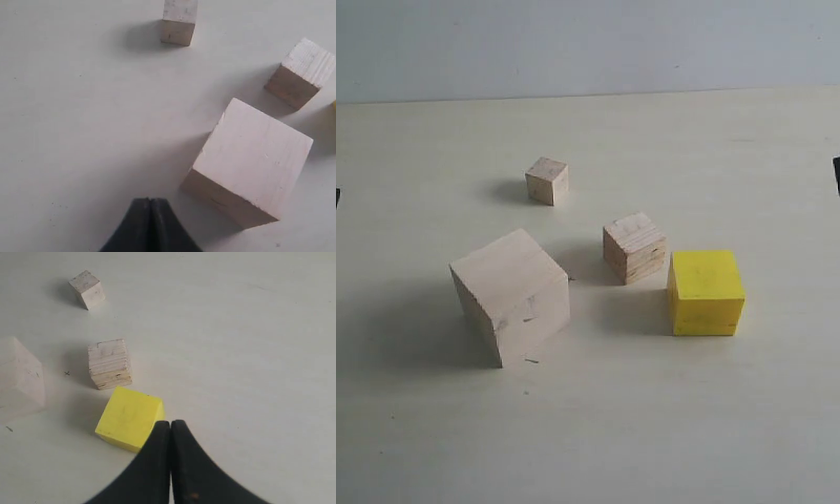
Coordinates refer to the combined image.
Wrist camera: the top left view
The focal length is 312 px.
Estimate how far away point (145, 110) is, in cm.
36.3
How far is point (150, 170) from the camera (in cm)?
33.6
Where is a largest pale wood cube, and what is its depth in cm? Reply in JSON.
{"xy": [247, 162], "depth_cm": 25.8}
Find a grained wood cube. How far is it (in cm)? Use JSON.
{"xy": [300, 72], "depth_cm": 33.4}
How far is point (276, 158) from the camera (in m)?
0.263
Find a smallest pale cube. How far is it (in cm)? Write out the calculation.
Location: (178, 20)
Edges: (162, 19), (195, 24)
Apparent span = √((195 - 162)² + (24 - 19)²) = 33 px
Actual span ≈ 3.9 cm
Depth = focal length · actual span / apparent span = 312 · 3.9 / 33 = 36.9 cm
